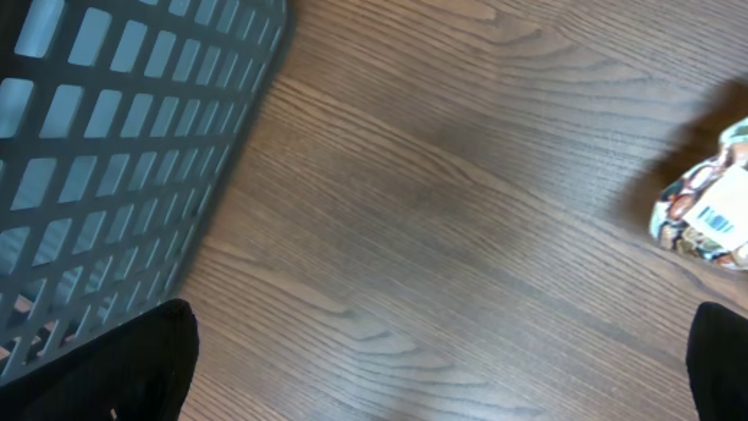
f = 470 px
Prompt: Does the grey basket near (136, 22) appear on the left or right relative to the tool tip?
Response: From what I can see, left.

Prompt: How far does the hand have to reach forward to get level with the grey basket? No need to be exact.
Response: 174 millimetres forward.

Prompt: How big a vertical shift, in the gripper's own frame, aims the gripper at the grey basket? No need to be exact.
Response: Just 33 millimetres up.

